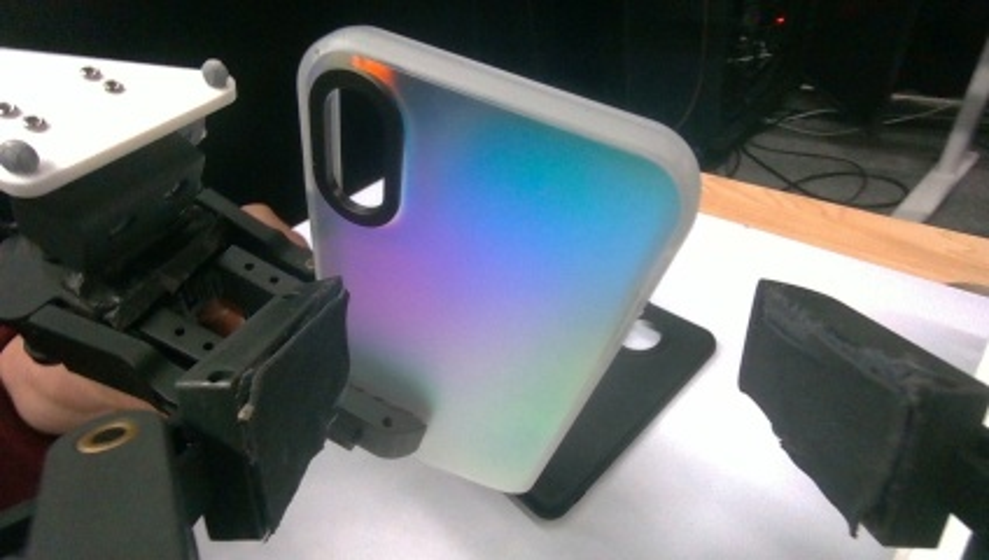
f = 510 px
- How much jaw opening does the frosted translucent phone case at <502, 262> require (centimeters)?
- 8.4 centimeters
